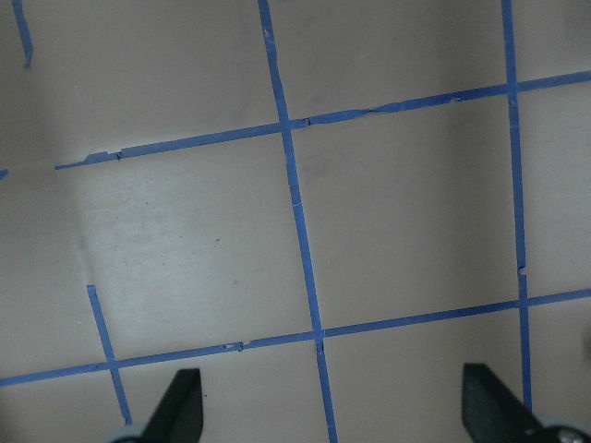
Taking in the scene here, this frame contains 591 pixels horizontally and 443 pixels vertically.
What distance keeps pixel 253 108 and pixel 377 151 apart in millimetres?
138

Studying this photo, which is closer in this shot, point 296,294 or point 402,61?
point 402,61

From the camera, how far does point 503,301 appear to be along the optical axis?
500 mm

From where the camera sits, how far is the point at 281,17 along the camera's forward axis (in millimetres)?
426

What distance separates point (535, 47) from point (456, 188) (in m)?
0.161

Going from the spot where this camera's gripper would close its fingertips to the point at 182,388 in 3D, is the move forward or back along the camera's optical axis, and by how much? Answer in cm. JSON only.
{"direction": "back", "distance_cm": 3.0}

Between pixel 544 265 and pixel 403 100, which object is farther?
pixel 544 265

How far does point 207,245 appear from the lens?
1.578 feet

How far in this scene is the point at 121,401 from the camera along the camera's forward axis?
0.524 metres

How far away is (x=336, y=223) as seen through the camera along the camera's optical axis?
0.476 m

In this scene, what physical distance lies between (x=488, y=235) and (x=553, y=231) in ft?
0.243

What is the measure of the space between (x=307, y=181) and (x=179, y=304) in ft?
0.670

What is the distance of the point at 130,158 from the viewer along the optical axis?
458 mm

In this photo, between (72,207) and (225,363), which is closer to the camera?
(72,207)

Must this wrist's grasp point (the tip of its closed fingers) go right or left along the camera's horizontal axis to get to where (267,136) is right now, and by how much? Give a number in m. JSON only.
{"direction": "left", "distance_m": 0.043}

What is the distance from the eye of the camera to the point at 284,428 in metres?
0.537

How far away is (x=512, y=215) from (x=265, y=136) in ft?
0.940

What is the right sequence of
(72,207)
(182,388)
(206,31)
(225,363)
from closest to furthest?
(182,388)
(206,31)
(72,207)
(225,363)

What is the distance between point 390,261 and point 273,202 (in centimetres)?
14.8

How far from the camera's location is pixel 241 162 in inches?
18.13

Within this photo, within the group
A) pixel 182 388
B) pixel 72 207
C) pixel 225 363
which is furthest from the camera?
pixel 225 363

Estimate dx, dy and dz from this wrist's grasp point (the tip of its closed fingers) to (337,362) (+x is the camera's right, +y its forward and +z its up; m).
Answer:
(0.037, 0.356, -0.110)

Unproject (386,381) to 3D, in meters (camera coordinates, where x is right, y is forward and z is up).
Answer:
(0.109, 0.523, -0.193)

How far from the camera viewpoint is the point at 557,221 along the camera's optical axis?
1.569ft

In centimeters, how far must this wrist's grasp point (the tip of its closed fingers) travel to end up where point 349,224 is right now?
32.5

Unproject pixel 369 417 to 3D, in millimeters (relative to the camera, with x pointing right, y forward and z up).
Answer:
(91, 534, -243)

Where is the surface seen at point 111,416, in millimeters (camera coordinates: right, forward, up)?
(-229, 530, -240)
